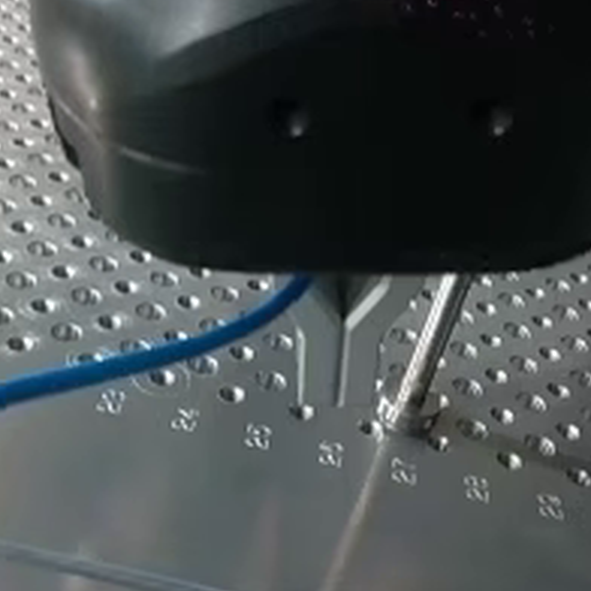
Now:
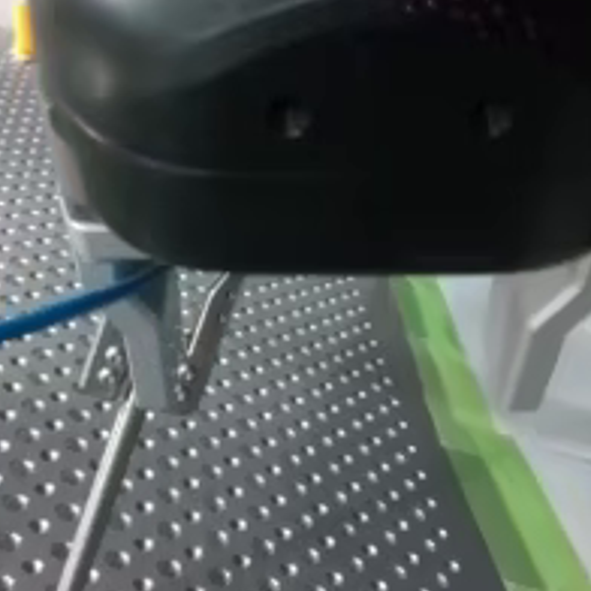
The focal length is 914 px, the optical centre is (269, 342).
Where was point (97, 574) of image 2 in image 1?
[445, 361]
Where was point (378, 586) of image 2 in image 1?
out of view
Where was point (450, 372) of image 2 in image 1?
out of view
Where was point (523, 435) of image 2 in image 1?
out of view
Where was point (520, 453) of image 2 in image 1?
out of view
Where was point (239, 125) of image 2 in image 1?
on the gripper
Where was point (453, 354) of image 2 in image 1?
out of view
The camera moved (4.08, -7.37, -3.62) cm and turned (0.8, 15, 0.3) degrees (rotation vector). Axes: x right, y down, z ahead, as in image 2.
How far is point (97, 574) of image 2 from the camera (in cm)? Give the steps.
In image 1: (445, 361)
Lens distortion: small
Corrected for the turn = (445, 361) rotated by (-0.8, -15, -0.3) degrees = (204, 373)
Shift in y = 373 - 574 = -201 px
Pixels from centre = 373 - 342 = 31 px
Depth = (focal length * move down - pixels from centre * move ahead) / shift = (914 * (-7.37) - 31 * (-3.62)) / (-201) = (-6736.18 - (-112.22)) / (-201) = -6623.96 / (-201) = 33.0 cm
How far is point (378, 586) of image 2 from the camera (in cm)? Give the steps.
In image 1: out of view, so can't triangulate
Depth ≈ 38.0 cm
